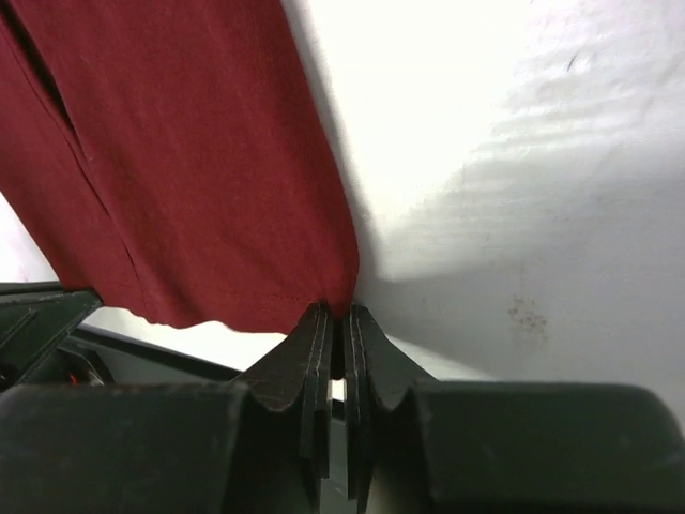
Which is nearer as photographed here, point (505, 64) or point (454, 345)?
point (505, 64)

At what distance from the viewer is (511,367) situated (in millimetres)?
124

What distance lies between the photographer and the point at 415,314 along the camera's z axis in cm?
13.4

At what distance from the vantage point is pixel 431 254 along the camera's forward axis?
118 millimetres

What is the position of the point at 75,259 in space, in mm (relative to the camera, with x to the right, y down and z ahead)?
(-165, 3, 260)

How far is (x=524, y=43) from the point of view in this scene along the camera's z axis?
3.11 inches

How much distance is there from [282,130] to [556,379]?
0.103 meters

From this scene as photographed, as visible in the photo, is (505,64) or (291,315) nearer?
(505,64)

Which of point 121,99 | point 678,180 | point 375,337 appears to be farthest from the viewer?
point 121,99

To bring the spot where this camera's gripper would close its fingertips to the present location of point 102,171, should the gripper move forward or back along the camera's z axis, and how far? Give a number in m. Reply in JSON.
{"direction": "forward", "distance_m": 0.036}

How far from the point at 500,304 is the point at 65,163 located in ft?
0.712

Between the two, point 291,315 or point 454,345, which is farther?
point 291,315

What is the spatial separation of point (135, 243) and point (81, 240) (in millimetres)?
71

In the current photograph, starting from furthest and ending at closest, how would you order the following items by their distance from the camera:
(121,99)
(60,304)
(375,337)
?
1. (60,304)
2. (121,99)
3. (375,337)

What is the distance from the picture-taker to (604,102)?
0.253 feet

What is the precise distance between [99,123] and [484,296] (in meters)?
0.163

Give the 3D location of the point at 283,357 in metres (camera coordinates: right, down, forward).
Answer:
(-0.013, 0.022, 0.093)

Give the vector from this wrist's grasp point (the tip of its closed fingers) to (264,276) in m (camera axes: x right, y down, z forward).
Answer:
(-0.026, -0.011, 0.011)

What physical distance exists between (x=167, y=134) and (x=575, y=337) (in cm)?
14.4

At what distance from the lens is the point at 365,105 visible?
105mm

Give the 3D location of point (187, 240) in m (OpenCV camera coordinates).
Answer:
(-0.065, -0.006, 0.180)

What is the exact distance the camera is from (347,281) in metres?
0.135

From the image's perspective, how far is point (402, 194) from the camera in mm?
112

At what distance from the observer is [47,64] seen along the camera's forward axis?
0.167 m

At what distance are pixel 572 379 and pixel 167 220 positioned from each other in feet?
0.530

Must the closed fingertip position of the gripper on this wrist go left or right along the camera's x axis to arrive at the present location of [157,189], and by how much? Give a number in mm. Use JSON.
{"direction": "left", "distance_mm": 72}

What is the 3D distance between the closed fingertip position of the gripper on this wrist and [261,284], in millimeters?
33
